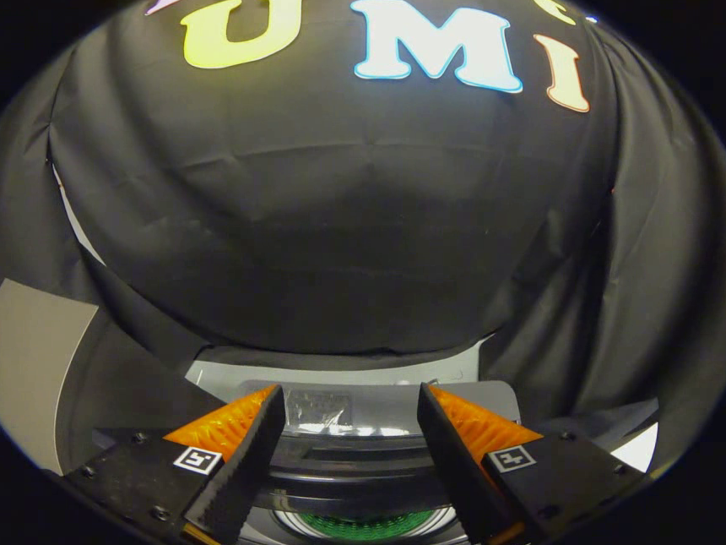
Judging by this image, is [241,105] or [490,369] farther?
[490,369]

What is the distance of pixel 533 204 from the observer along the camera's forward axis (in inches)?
24.89

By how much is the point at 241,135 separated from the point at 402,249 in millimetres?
509

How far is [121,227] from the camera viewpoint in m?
0.585

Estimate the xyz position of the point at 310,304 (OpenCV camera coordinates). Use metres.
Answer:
(-0.164, 0.114, 0.846)

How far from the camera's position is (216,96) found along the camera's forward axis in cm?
43.3

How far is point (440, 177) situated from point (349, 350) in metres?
0.788

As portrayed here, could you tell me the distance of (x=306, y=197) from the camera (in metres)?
0.608

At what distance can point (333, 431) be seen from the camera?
0.885 ft

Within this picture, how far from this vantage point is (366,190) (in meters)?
0.597

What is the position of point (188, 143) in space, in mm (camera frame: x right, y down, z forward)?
(-410, -361, 493)

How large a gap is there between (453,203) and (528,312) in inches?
23.84

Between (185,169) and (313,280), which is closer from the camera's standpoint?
(185,169)

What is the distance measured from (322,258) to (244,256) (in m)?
0.222

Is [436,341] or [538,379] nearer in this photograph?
[538,379]

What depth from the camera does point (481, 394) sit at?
0.303 m

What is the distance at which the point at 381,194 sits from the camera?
23.79 inches
